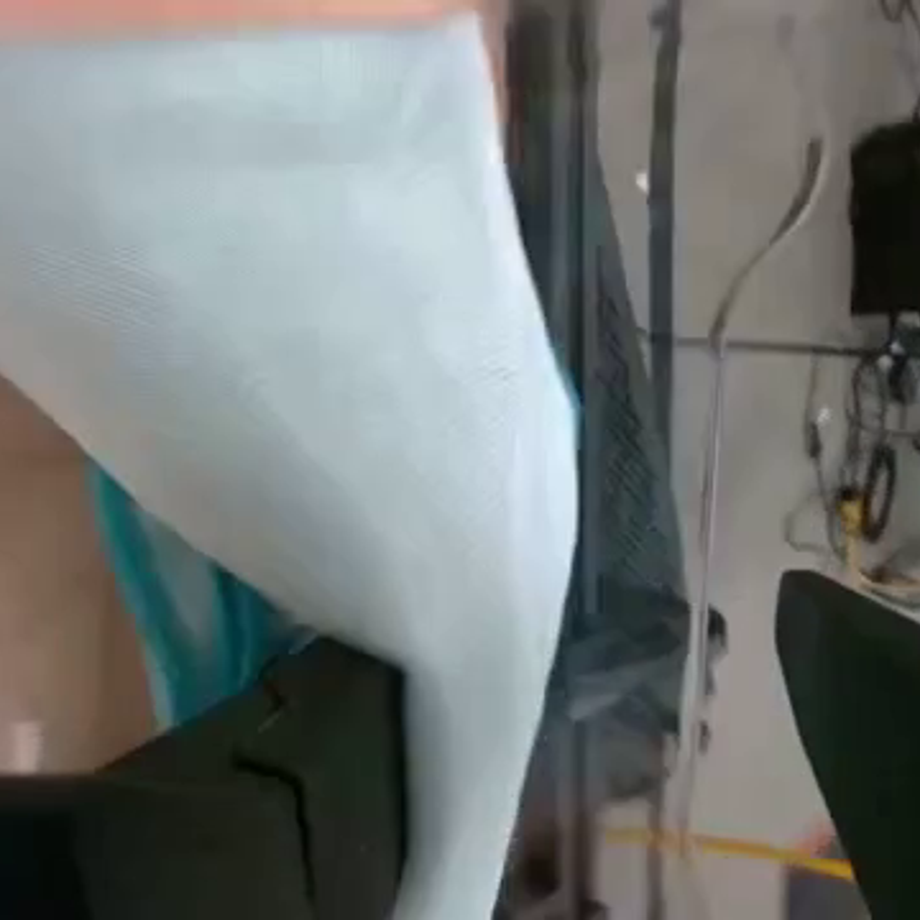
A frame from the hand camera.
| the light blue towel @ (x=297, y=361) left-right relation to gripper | Left. |
